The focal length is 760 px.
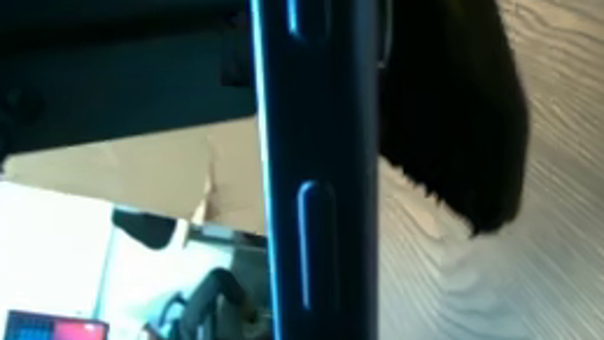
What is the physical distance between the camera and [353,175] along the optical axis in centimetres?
5.7

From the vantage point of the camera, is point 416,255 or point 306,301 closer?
point 306,301

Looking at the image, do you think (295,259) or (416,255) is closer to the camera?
(295,259)

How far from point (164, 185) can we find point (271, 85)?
84.6cm

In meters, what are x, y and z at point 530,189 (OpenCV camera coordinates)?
(0.121, 0.010, 0.393)

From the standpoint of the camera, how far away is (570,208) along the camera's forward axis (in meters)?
0.35

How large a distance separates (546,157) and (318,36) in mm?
353

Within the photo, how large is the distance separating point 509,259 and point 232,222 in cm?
56.1

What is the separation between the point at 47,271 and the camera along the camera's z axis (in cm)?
275.3

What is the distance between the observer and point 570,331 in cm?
33.6

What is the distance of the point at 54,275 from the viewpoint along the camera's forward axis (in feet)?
9.03

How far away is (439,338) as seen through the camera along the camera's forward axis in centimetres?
46.7

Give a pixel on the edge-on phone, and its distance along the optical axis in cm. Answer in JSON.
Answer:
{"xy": [313, 64], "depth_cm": 5.4}

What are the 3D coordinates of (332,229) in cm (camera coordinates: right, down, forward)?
(0.2, 0.4, 5.8)

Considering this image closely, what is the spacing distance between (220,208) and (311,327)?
2.827 ft

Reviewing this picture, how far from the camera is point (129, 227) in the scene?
1.36m

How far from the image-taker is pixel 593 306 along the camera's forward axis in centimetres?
32.4
